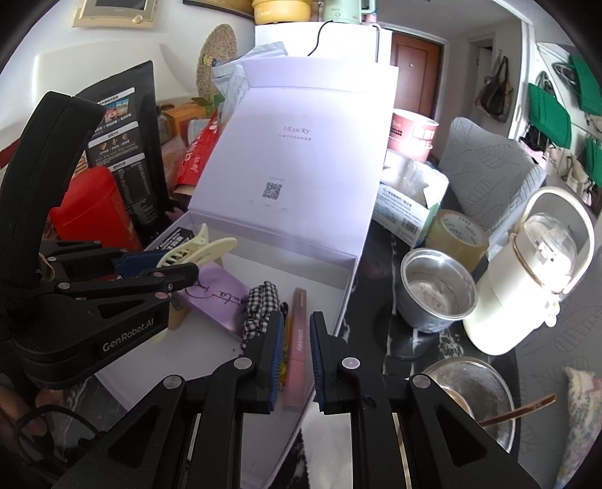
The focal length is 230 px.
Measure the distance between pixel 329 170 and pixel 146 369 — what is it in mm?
292

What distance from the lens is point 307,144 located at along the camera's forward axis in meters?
0.25

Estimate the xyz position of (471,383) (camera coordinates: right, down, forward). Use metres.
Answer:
(0.103, 0.074, 0.092)

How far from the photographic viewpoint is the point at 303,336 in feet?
0.64

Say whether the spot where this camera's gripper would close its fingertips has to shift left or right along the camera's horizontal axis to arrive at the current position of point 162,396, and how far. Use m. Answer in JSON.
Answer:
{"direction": "left", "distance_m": 0.043}

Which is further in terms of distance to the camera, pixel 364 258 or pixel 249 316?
pixel 364 258

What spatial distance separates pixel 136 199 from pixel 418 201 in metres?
0.41

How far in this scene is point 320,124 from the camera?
0.26m

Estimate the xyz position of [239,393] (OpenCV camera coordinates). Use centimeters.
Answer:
(-1.9, 4.5, 6.5)

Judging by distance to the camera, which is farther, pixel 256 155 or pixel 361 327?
pixel 256 155

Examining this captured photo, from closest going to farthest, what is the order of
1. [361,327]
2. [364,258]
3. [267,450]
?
[267,450], [361,327], [364,258]

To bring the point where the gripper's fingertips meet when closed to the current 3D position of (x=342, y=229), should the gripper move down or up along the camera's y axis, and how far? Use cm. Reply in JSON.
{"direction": "up", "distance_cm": 6.5}

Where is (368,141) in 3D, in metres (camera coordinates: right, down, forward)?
(0.086, -0.136, 0.239)

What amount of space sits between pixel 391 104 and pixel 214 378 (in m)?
0.34

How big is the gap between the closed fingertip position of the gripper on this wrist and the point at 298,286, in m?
0.14

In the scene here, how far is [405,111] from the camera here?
310 millimetres

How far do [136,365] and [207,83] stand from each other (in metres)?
0.57

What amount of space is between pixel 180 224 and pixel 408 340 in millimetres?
305

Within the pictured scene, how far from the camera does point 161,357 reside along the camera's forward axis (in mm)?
193

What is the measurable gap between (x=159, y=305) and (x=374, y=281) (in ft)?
0.81

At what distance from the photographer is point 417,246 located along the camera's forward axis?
12.93 inches

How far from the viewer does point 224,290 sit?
0.684 feet

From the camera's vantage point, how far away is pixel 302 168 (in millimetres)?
250

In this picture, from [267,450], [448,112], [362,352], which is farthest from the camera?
[448,112]

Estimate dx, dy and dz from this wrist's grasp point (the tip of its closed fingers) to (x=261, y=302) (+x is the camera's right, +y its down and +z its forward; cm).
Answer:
(-3.2, 0.4, 7.0)

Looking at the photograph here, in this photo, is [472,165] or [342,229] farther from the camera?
[472,165]

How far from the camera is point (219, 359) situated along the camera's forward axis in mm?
200
